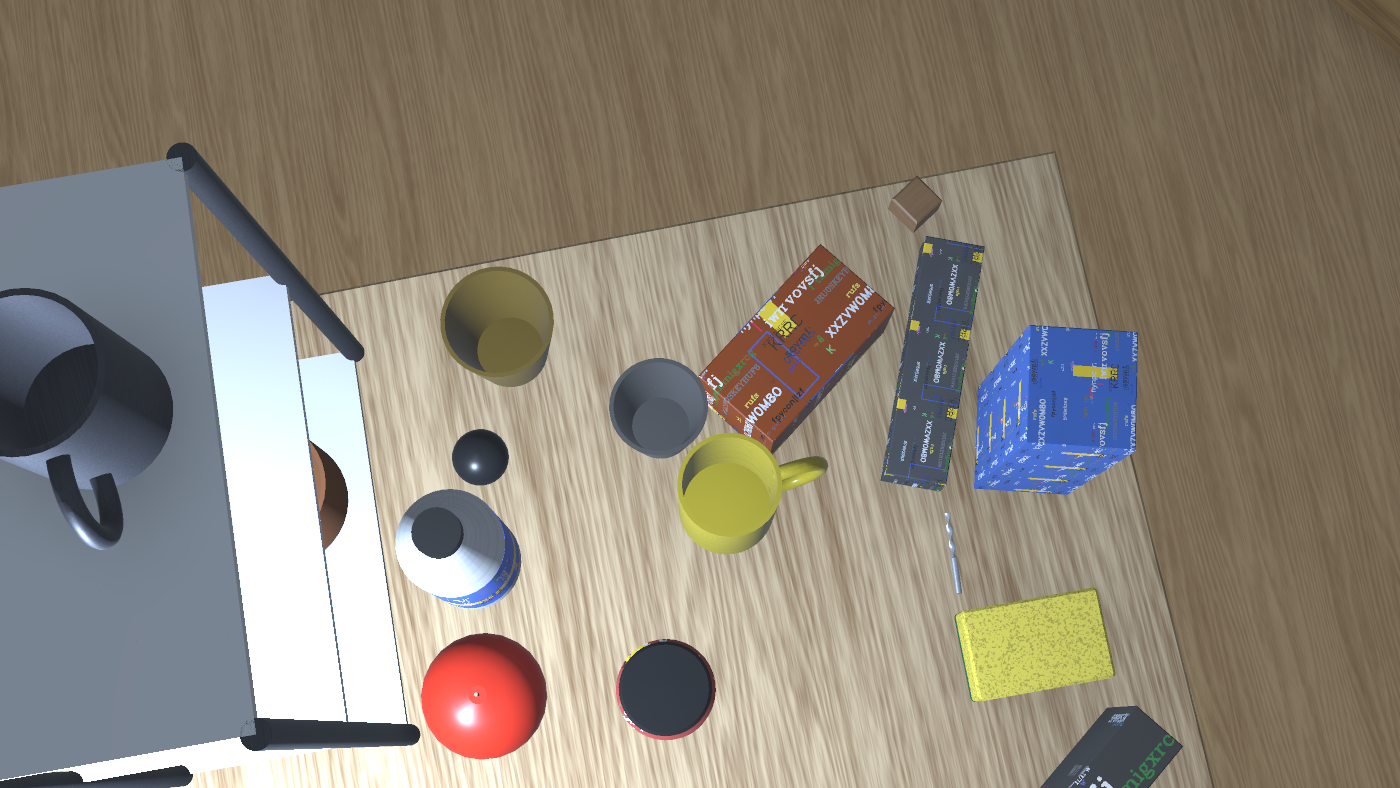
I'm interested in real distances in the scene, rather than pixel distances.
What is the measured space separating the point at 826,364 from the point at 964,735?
27.5cm

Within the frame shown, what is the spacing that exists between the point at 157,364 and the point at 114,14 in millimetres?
1406

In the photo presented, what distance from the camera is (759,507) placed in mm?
1263

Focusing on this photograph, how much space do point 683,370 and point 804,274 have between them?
0.106 metres

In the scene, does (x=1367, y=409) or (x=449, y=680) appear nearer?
(x=449, y=680)

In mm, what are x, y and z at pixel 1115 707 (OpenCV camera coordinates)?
(282, 213, 1214)

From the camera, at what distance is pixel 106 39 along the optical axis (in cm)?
209.3

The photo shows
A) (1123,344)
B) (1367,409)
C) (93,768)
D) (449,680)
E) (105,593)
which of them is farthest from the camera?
(1367,409)

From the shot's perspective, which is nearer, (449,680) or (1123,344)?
(1123,344)

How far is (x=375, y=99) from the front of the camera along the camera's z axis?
81.92 inches

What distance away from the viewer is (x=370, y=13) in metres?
2.101

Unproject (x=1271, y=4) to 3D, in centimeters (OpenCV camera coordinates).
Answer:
(67.2, -45.8, 210.7)

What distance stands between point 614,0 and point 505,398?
0.947 metres

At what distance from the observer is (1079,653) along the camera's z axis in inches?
47.75

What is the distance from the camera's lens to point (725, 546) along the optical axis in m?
1.208

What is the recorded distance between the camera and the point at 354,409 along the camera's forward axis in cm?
127.2

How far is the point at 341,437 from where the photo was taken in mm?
1268
